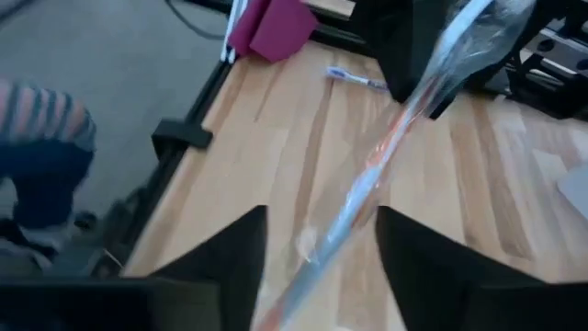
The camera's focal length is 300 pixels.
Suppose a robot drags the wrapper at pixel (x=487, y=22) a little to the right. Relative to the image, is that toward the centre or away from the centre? away from the centre
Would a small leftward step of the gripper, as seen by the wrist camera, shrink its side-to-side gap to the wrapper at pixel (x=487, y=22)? no
